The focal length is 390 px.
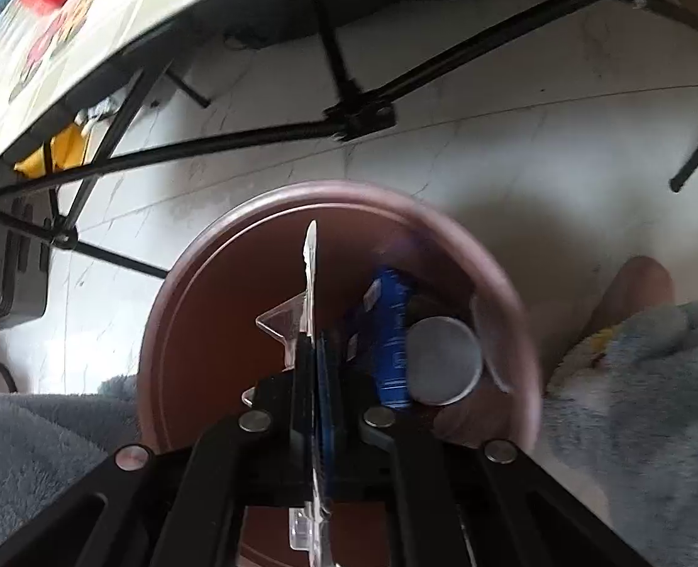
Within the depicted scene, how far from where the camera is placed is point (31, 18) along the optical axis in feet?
0.548

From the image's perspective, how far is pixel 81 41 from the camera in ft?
0.316

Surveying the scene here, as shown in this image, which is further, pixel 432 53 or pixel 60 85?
pixel 432 53

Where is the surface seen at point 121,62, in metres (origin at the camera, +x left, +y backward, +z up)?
(0.065, -0.084, 0.063)

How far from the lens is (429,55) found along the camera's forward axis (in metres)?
0.595

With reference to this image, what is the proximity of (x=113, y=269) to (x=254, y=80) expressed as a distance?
54.4cm

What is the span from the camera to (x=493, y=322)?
0.640ft

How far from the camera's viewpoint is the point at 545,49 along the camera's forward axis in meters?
0.520

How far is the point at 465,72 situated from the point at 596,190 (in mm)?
292

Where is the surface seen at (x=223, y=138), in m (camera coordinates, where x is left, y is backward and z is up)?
(0.092, -0.261, 0.106)

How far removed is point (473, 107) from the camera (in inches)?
21.81

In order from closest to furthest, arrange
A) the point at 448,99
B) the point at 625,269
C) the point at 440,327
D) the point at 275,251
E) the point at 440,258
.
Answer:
the point at 440,258 < the point at 275,251 < the point at 440,327 < the point at 625,269 < the point at 448,99

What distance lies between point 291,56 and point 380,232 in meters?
0.639

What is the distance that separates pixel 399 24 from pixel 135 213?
0.714 m

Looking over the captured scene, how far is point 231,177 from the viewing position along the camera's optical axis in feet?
2.293

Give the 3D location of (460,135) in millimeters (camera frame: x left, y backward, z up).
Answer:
(-178, -556, 226)

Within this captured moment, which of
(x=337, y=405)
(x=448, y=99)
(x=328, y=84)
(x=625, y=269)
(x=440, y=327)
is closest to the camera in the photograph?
(x=337, y=405)

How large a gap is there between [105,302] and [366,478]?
3.000 feet

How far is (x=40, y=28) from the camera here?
0.455 ft

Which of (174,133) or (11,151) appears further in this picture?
(174,133)

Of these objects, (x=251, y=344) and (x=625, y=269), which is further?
(x=625, y=269)

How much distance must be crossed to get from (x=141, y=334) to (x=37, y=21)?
67.6 cm

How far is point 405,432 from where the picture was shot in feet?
0.253
